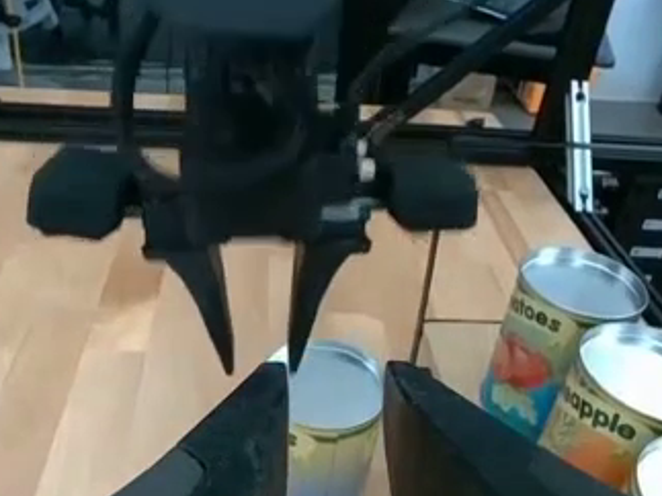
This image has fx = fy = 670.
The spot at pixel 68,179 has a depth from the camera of 265 millimetres.
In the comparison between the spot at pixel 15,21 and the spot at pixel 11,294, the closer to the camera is the spot at pixel 11,294.
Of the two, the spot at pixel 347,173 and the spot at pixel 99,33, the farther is the spot at pixel 99,33.
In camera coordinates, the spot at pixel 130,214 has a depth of 282 millimetres.
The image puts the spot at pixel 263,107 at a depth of 226 millimetres.
